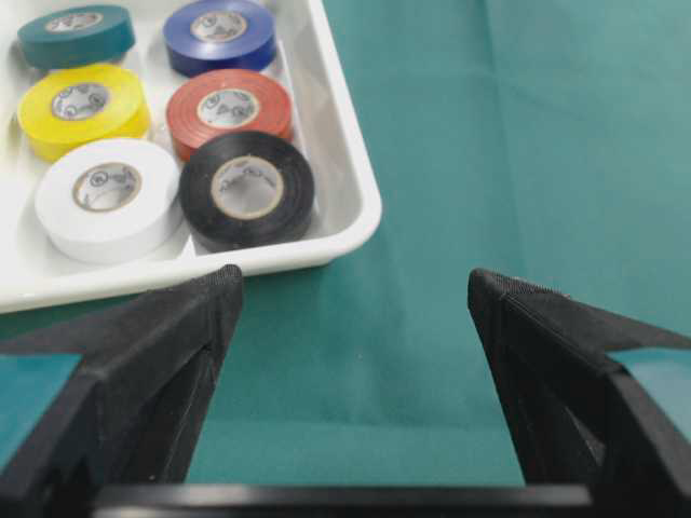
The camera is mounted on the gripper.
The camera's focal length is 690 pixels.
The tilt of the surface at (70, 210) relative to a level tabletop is 2°.
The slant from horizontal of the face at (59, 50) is 72°.
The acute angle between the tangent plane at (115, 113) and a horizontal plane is 3°.
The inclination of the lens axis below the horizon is 51°.
